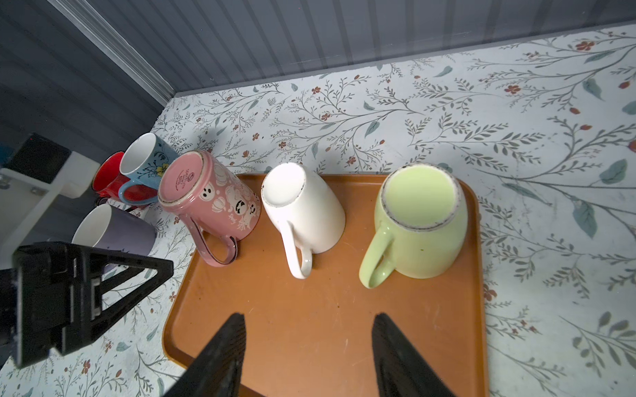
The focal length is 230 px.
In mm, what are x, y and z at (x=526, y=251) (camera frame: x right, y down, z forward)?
(203, 48, 232)

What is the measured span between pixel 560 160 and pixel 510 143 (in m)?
0.046

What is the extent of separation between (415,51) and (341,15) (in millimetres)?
141

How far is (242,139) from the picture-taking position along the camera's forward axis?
0.468 m

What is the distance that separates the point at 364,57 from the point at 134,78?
0.658 meters

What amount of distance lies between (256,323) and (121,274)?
0.154m

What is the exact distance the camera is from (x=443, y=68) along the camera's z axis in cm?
36.2

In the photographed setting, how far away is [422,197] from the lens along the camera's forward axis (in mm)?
180

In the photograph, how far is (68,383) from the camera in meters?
0.356

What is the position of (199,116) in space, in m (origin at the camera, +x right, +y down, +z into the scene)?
(-0.301, -0.194, 0.570)

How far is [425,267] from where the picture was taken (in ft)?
0.709

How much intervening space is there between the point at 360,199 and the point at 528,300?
0.186 meters

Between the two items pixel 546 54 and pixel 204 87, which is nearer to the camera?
pixel 546 54

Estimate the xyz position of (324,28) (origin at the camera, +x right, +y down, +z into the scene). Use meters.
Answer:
(0.011, -0.288, 0.414)

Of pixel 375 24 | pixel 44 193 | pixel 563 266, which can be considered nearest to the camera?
pixel 44 193

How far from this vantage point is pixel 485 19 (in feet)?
1.115

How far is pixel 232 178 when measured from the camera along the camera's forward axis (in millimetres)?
315

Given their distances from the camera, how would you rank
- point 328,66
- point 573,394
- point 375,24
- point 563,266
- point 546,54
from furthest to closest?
1. point 328,66
2. point 375,24
3. point 546,54
4. point 563,266
5. point 573,394

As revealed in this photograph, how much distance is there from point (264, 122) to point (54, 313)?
15.38 inches

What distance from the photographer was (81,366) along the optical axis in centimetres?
36.1

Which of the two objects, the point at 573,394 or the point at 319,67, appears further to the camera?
the point at 319,67

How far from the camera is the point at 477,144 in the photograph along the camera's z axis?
29.3cm
